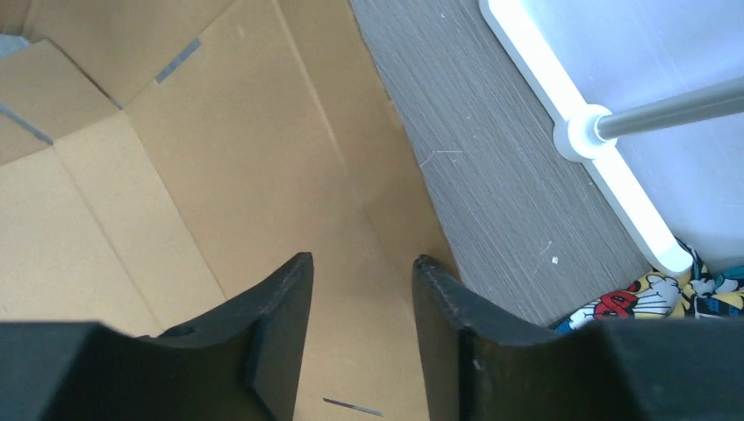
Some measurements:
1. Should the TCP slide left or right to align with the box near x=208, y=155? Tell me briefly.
Left for the box near x=208, y=155.
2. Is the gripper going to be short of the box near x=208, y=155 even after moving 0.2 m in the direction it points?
No.
